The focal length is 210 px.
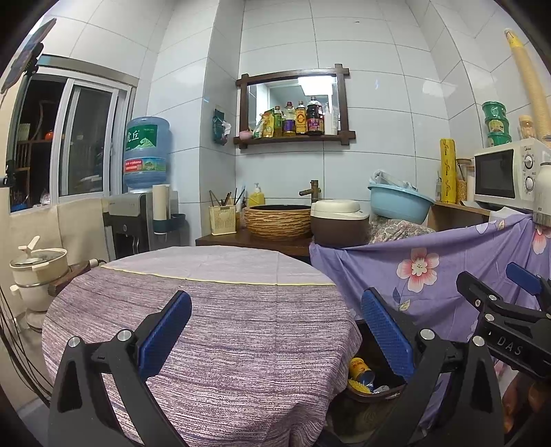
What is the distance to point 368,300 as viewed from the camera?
10.2cm

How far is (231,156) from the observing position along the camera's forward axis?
4.276ft

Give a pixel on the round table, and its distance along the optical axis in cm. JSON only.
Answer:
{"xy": [220, 309], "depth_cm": 40.1}

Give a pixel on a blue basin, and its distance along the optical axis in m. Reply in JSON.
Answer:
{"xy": [399, 205], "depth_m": 0.786}

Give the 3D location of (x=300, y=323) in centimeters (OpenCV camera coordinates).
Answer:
(4.4, 17.1, 36.1)

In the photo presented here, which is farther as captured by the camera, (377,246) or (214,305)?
(377,246)

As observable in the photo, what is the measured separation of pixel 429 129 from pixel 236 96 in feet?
4.338

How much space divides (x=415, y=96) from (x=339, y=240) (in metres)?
1.130

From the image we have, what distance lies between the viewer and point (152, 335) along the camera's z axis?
0.066 meters

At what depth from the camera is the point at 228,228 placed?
3.700 ft

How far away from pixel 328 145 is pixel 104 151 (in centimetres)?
133.6

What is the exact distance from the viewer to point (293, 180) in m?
1.278

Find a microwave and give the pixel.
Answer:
(506, 175)

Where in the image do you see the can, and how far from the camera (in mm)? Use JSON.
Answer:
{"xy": [361, 375], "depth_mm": 498}

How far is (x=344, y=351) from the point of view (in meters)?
0.295

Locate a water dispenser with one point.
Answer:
(138,213)

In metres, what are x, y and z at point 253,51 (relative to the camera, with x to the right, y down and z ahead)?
(-0.174, -1.358, 1.158)

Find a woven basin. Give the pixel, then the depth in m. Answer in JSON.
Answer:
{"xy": [280, 222], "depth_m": 0.908}

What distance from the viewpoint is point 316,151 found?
1.206 m

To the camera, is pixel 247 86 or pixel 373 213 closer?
pixel 373 213

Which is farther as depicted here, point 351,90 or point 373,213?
point 351,90

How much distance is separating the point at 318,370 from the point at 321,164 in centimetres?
115.7

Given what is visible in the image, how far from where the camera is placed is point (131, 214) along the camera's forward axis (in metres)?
0.832
